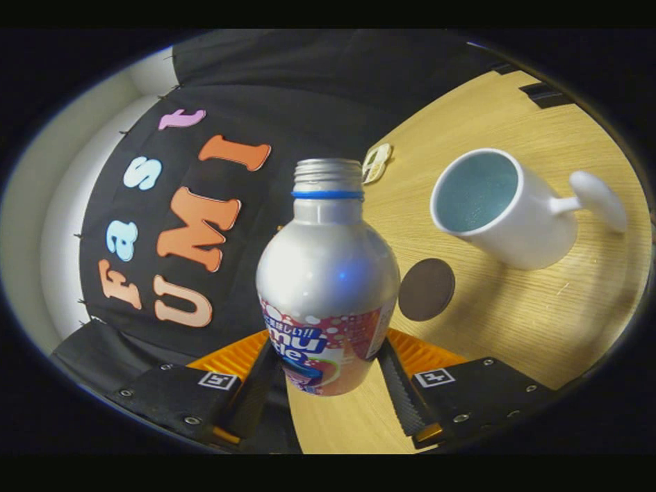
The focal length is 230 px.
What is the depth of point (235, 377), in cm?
7.5
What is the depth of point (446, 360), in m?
0.085
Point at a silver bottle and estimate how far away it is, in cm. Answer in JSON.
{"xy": [327, 279], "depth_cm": 8.2}
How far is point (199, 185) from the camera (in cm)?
66.1
